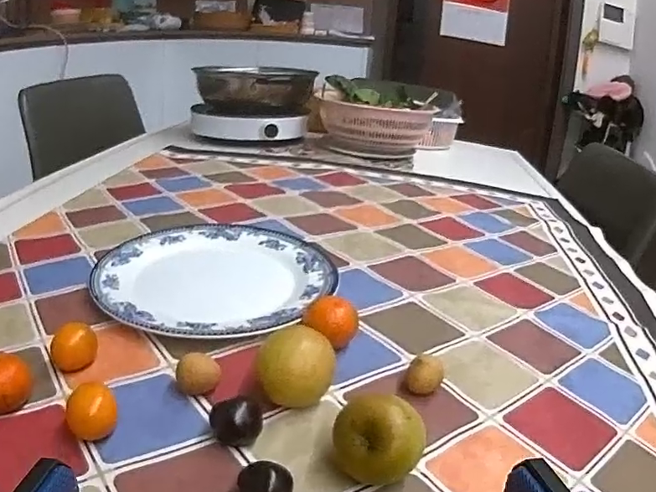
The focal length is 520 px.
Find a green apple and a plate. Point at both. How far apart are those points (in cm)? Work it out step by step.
Green apple: at (379, 436), depth ≈ 24.9 cm
Plate: at (183, 281), depth ≈ 45.2 cm
Gap in the image plane ≈ 16.4 cm
Depth gap = 45.2 − 24.9 = 20.3 cm
Straight-line distance = √(gap in the image plane² + depth gap²) = √(16.4² + 20.3²) = 26.1 cm
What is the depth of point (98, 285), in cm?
41.8
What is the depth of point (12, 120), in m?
1.22
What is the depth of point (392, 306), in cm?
44.5
